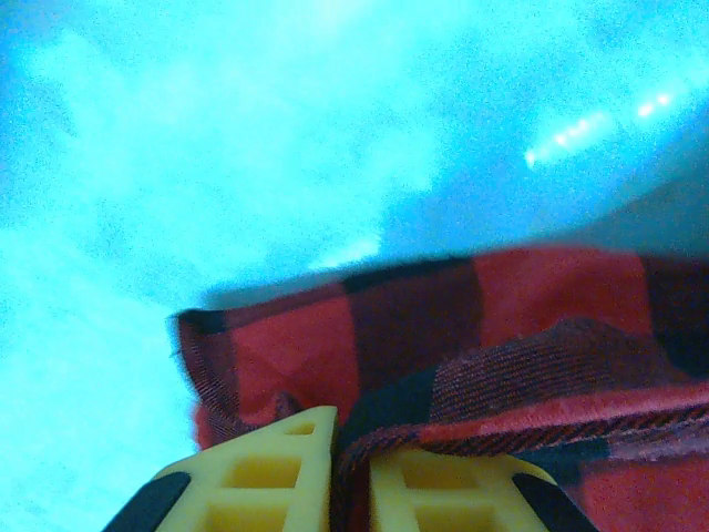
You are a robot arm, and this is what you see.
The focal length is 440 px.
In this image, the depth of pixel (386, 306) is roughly 14.0 cm.
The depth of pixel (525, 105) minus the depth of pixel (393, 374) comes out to -2.2 cm.
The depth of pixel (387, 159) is 13.1 cm.
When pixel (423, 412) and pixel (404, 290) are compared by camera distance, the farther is pixel (404, 290).
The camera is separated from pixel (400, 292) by 13.9 cm.
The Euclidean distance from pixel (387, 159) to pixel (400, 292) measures 4.1 cm.
